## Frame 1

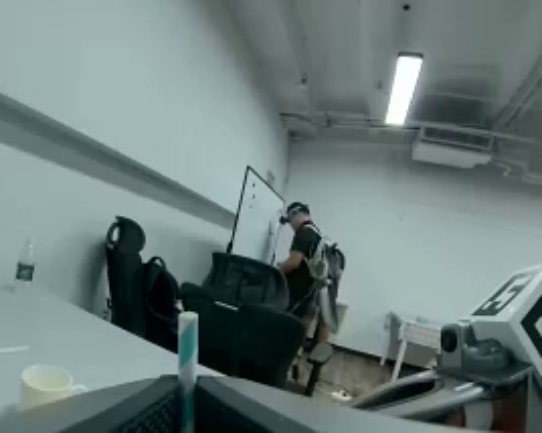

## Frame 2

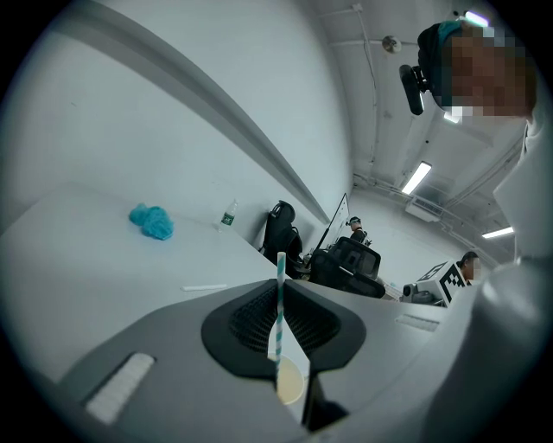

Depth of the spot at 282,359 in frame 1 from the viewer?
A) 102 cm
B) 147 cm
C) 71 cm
A
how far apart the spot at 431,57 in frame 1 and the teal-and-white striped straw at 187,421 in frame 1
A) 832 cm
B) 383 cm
B
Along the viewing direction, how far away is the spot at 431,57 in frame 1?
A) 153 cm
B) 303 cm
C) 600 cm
B
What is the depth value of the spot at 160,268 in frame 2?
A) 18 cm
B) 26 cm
B
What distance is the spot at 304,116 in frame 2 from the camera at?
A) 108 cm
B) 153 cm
A
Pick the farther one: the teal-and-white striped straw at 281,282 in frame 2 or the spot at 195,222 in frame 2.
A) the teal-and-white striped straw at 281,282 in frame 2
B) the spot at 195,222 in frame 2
B
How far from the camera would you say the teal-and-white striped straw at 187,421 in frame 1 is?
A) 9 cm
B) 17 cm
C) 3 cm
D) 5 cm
A
